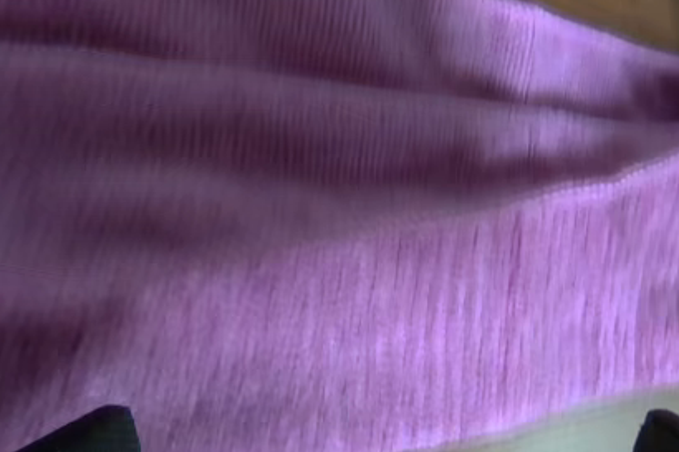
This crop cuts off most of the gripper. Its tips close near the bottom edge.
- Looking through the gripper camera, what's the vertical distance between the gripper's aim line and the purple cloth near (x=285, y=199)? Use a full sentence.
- Measured in the wrist cam image, the purple cloth near (x=285, y=199)'s vertical distance from the end effector's aim line is 22 millimeters up.
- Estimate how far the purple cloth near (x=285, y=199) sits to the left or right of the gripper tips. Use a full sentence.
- The side-to-side move that centers the gripper on the purple cloth near (x=285, y=199) is 24 millimeters to the left.
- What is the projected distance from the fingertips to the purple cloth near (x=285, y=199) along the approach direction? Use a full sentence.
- Along where the gripper points, the separation between its tips and the purple cloth near (x=285, y=199) is 59 millimeters.
